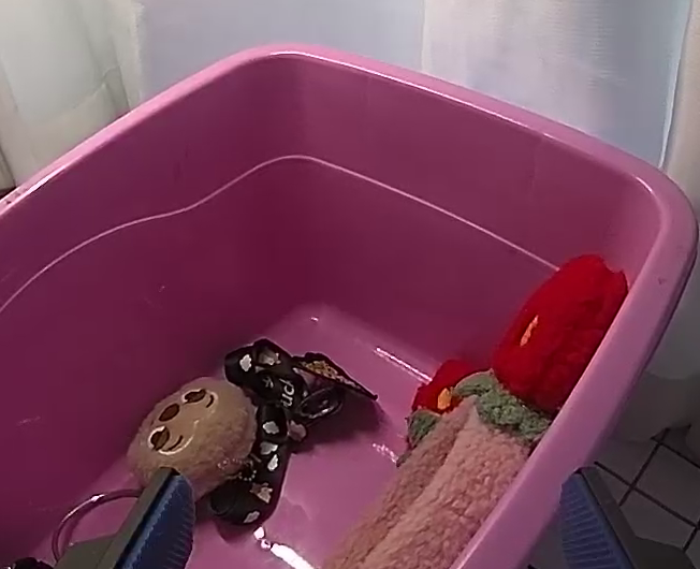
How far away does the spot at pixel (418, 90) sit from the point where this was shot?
~30.0 cm
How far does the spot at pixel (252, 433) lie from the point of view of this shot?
~35.6 cm
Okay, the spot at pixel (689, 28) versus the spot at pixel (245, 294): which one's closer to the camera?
the spot at pixel (689, 28)
